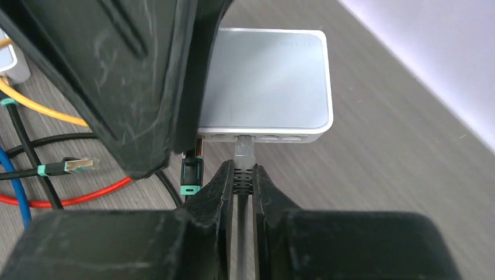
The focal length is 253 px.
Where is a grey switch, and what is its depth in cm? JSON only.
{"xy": [269, 82], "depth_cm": 14.8}
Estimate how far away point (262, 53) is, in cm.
15.1
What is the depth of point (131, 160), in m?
0.076
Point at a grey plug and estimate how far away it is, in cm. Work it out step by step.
Position in the image: (245, 152)
Edges: (244, 135), (244, 171)
Size in pixels = 171 - 135 = 36 px
Physical size ~ 2.0 cm
Depth = focal length * physical size / size in pixels = 253 * 2.0 / 36 = 14.1 cm
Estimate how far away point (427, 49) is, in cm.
35.4
